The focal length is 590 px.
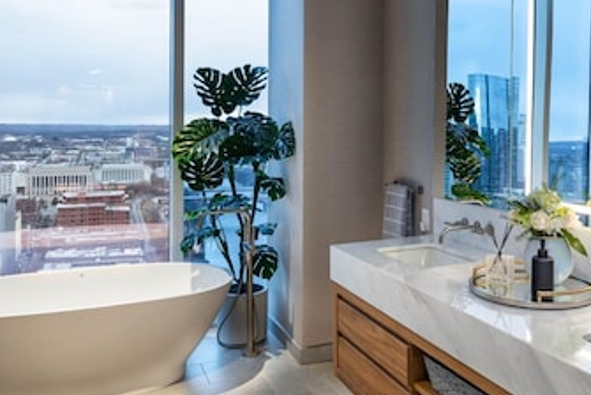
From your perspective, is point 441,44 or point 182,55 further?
point 182,55

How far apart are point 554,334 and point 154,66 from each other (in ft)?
10.9

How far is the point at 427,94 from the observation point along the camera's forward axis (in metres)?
3.21

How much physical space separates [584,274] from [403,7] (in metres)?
1.98

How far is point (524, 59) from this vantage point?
2.51m

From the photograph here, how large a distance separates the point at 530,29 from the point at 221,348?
9.07 feet

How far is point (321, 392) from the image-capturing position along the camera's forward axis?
11.0 feet

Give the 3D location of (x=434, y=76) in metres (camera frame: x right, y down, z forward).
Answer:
(0.77, -0.67, 3.13)

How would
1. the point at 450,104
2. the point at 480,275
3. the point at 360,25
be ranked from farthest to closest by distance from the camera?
the point at 360,25, the point at 450,104, the point at 480,275

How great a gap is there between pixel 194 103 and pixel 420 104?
173cm

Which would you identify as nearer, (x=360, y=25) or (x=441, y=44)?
(x=441, y=44)

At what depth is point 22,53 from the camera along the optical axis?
4.01 m

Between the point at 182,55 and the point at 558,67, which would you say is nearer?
the point at 558,67

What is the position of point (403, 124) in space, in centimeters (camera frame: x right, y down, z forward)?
(67, -45, 353)

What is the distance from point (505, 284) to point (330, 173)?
5.58ft

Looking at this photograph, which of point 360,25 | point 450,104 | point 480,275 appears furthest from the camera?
point 360,25

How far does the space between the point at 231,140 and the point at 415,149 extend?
114cm

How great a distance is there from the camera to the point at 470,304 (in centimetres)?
205

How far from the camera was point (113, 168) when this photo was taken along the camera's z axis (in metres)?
4.24

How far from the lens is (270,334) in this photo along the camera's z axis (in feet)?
14.2

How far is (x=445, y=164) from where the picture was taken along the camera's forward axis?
10.3ft

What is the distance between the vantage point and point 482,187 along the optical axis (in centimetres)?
285

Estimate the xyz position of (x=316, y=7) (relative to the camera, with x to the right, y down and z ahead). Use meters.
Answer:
(0.13, -1.18, 3.56)
